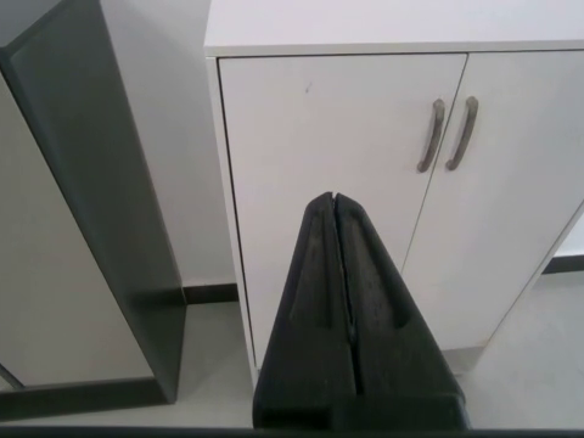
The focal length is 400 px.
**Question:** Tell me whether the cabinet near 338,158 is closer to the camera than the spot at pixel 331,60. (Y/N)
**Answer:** N.

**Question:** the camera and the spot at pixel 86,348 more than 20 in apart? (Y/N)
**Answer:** Y.

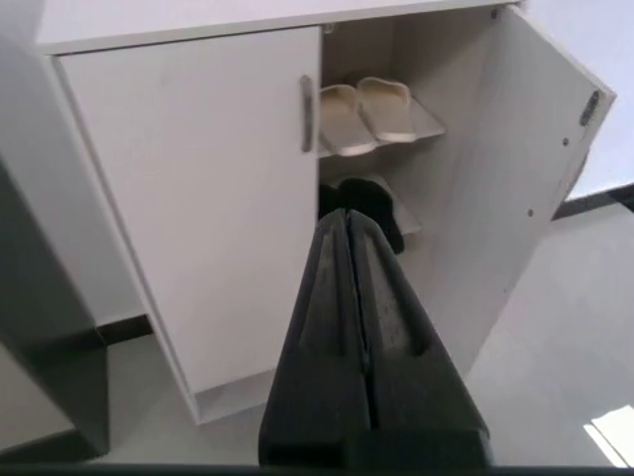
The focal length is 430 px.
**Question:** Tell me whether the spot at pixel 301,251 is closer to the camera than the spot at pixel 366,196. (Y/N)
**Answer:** Y.

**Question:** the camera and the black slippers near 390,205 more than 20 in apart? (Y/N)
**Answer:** Y.

